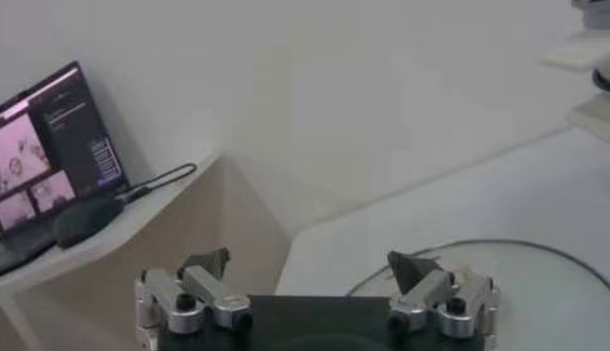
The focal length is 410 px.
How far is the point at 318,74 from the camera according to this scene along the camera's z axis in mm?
674

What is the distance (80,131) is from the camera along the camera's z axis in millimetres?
746

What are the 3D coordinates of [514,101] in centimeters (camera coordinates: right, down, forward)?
(32.7, -11.5, 64.2)

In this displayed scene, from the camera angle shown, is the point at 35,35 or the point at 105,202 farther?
the point at 35,35

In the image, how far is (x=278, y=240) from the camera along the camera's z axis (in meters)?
0.791

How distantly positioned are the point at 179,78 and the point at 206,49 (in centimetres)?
7.4

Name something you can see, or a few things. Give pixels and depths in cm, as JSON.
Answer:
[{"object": "lid", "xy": [573, 305], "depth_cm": 35.4}]

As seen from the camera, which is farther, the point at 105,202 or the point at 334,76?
the point at 334,76

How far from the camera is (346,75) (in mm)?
668

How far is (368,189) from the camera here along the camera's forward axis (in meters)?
0.728

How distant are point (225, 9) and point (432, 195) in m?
0.452

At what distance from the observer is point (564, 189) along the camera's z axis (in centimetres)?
50.8

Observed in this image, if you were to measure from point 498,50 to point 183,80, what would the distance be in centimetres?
51.9

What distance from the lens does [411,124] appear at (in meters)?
0.678

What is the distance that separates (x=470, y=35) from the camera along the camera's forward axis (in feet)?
2.033

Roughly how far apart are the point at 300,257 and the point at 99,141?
42.6 centimetres

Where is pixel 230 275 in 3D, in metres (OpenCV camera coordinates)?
(-0.152, 0.201, 0.835)

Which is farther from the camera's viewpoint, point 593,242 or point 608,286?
point 593,242
